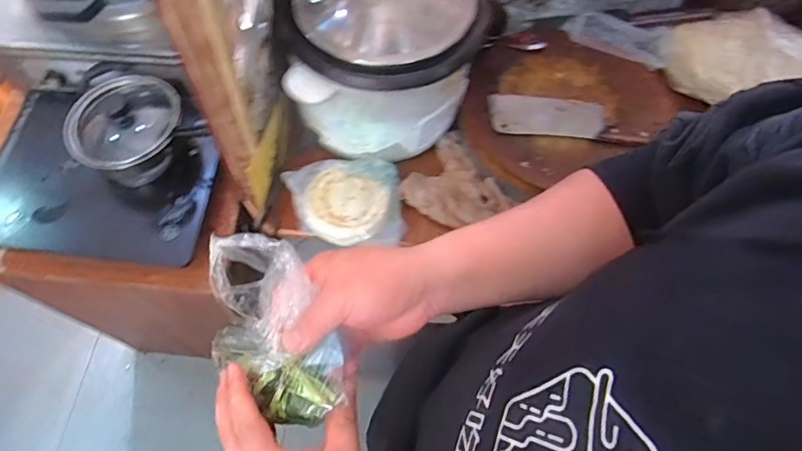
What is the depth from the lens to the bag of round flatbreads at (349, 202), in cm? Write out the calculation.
Edges: (282, 181), (400, 181)
Real size across the view ≈ 17.0 cm
Apparent size = 400 - 282 = 118 px
Focal length ≈ 510 px
Depth = focal length · real size / apparent size = 510 · 17.0 / 118 = 73.5 cm
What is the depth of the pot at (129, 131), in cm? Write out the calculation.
Edges: (62, 127), (180, 127)
Real size across the view ≈ 17.5 cm
Apparent size = 180 - 62 = 118 px
Depth = focal length · real size / apparent size = 510 · 17.5 / 118 = 75.6 cm
